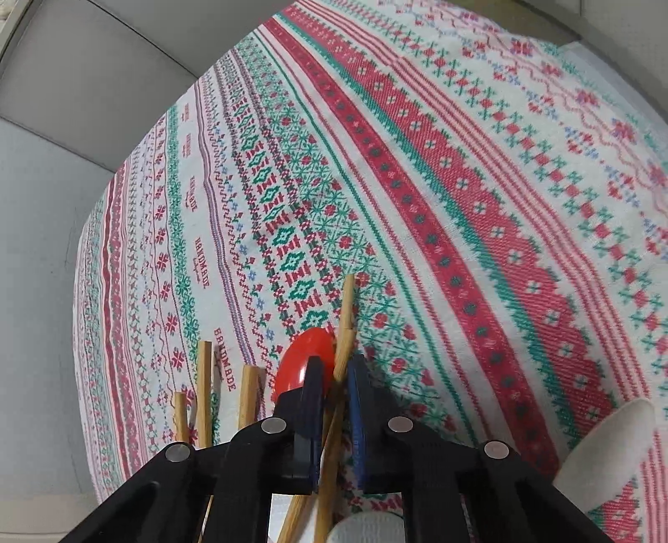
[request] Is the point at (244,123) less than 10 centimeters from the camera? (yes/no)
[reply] no
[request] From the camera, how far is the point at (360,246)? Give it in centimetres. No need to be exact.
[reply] 14 centimeters
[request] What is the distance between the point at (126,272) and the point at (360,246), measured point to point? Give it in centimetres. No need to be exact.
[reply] 25 centimeters
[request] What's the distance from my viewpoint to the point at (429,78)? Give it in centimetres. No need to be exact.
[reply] 14 centimeters
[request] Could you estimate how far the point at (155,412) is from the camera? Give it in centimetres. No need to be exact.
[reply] 19 centimeters
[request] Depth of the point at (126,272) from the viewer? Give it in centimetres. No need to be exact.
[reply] 26 centimeters
